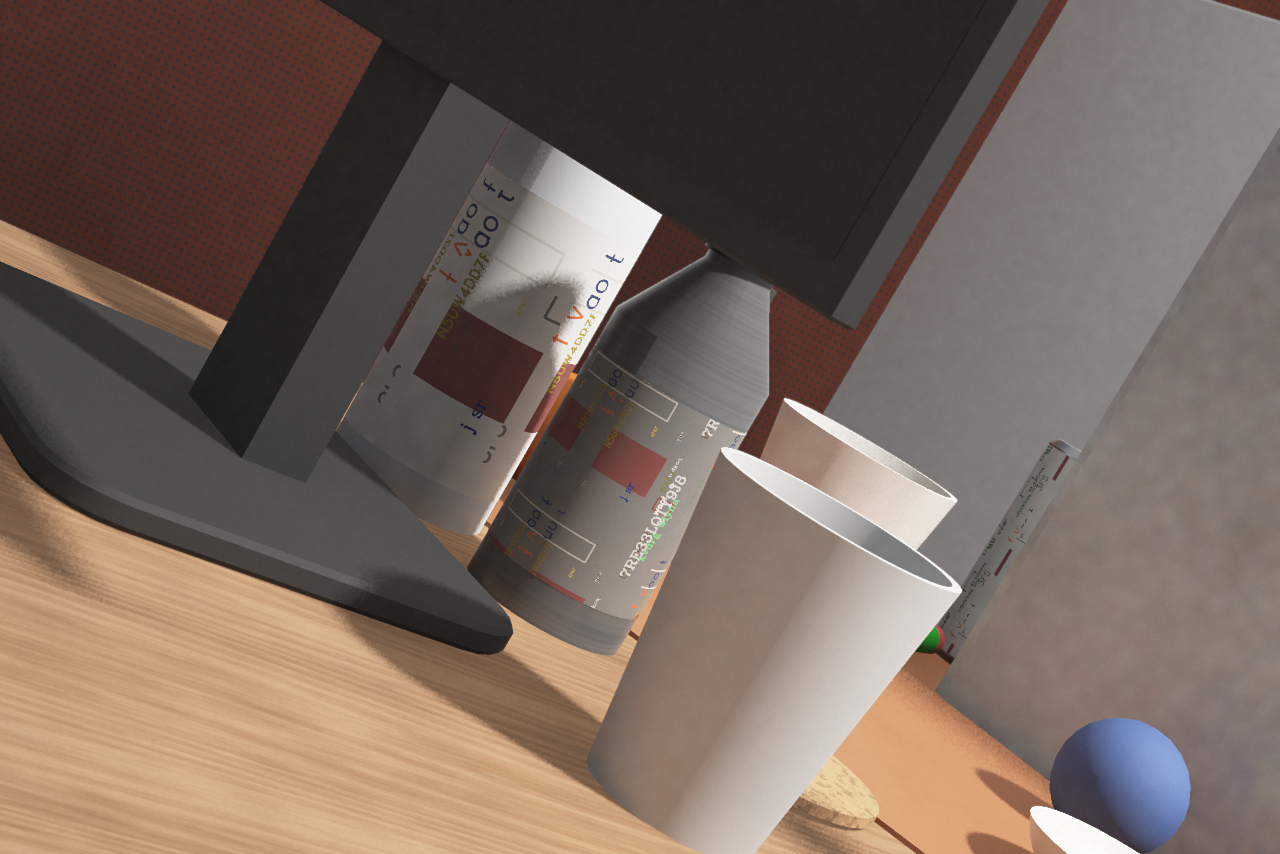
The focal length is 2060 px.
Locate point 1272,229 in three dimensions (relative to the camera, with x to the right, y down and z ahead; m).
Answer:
(0.293, -0.091, 0.954)

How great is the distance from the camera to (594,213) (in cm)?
74.8

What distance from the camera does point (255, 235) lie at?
3632 millimetres

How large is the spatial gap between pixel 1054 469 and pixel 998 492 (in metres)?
1.05

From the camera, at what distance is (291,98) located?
3.58 meters

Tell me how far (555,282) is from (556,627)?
130 millimetres

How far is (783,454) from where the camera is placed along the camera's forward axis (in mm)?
921

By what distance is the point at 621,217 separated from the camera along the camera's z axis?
753 mm

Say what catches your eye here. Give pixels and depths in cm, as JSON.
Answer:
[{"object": "bottle", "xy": [630, 455], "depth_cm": 69.7}, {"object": "cup", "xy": [759, 656], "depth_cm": 55.3}]

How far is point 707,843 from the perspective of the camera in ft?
1.86

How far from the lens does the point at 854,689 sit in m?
0.56

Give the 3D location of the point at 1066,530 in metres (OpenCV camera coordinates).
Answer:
(0.203, 0.049, 0.981)

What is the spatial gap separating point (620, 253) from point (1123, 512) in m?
0.33

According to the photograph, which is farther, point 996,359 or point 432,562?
point 996,359

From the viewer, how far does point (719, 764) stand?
56.1cm

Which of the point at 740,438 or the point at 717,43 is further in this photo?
the point at 740,438

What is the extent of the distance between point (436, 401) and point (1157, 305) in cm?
144.0

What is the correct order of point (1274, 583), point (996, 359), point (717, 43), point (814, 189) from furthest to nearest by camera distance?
point (996, 359) → point (1274, 583) → point (717, 43) → point (814, 189)
